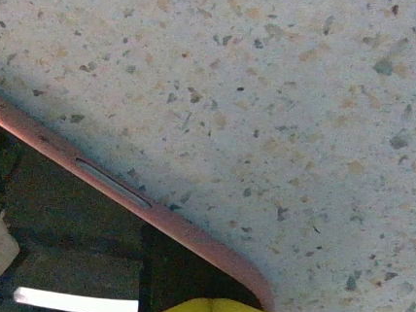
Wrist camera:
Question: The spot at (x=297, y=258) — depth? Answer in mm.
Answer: 93 mm.

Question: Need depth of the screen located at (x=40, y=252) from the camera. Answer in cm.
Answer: 9.1 cm.

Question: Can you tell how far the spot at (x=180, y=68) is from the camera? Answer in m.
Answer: 0.087 m.

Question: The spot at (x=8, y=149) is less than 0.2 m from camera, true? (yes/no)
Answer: Yes.

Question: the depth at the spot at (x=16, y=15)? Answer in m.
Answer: 0.089 m.

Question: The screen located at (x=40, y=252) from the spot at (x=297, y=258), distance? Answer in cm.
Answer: 6.3 cm.

